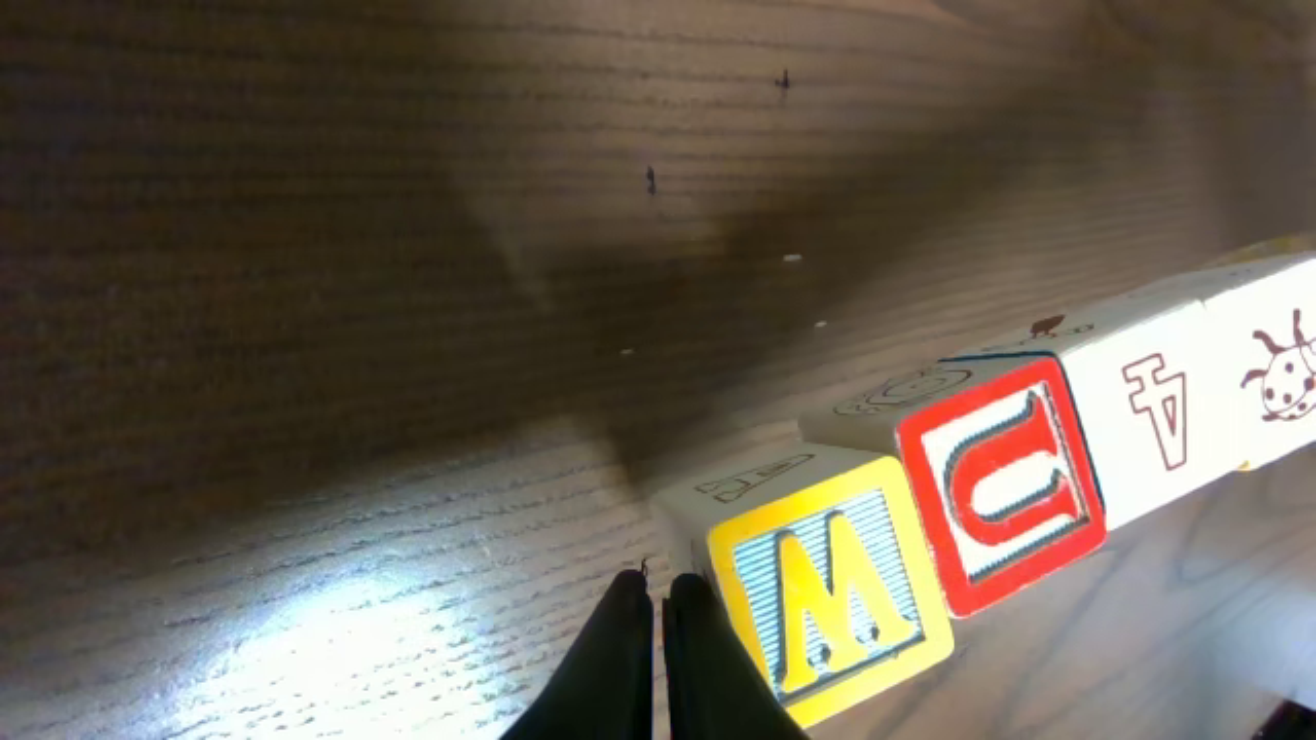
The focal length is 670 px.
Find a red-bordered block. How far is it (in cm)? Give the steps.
Location: (994, 451)
Edge pixels: (974, 386), (1034, 581)
Span in the image = √((1034 − 974)² + (581 − 386)²) = 204 px
True span ≈ 3.0 cm
Depth = focal length × true span / span in the image = 670 × 3.0 / 204 = 9.9 cm
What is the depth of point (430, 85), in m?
0.104
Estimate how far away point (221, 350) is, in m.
0.094
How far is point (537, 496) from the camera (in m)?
0.125
